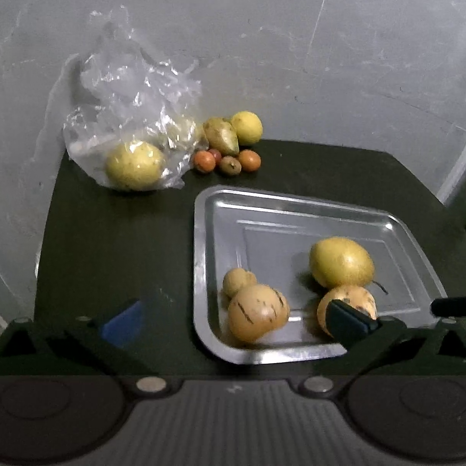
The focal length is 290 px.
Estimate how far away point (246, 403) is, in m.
0.051
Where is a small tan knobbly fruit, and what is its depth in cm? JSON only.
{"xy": [239, 282], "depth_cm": 23.0}
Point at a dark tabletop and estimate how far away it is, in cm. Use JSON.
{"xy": [110, 243], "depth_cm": 26.3}
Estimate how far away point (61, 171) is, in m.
0.323
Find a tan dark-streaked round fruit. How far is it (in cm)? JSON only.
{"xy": [258, 312], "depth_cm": 19.8}
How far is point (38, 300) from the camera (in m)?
0.202
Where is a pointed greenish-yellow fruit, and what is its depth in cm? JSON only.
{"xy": [220, 134], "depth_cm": 38.3}
